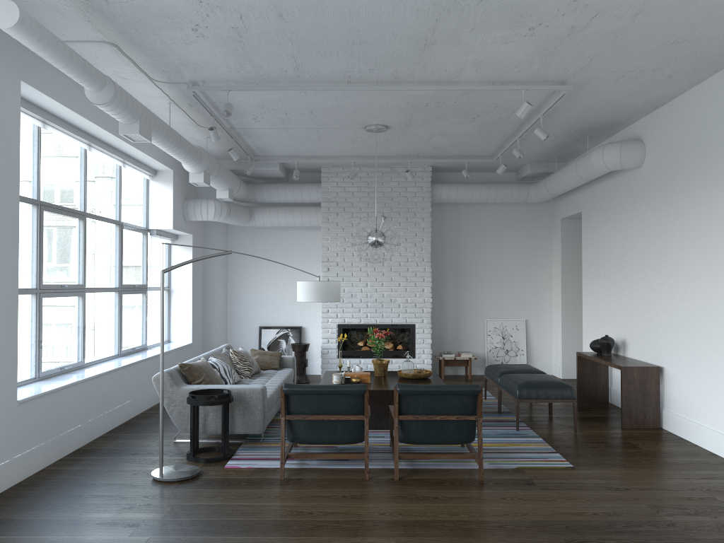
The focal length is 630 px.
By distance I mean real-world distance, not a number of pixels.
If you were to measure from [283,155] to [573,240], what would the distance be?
14.9ft

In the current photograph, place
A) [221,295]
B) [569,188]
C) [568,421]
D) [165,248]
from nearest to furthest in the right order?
1. [568,421]
2. [569,188]
3. [221,295]
4. [165,248]

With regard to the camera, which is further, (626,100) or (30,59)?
(626,100)

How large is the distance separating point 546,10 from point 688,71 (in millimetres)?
1916

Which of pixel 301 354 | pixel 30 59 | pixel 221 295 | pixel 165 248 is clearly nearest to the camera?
pixel 30 59

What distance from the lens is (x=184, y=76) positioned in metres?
5.40

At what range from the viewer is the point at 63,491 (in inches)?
172

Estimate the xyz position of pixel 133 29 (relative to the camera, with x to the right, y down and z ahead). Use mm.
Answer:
(-1600, -1699, 4399)

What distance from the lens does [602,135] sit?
752cm

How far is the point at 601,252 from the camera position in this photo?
7.92m

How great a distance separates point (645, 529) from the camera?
3.68 meters

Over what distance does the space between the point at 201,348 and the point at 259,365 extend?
237cm

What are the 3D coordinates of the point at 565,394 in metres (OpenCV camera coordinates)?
(1.98, 1.19, 6.10)

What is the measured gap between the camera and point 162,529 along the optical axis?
12.0 ft

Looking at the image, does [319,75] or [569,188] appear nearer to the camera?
[319,75]

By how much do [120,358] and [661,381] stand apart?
5.84 m

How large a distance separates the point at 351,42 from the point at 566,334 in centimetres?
644

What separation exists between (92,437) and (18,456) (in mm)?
1242

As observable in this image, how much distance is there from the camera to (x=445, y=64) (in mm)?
5105

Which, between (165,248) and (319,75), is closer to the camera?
(319,75)

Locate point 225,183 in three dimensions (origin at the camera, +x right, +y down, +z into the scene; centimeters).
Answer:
(-176, -114, 812)

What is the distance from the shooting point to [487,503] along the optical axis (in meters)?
4.10

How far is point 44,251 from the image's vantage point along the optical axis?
28531 mm
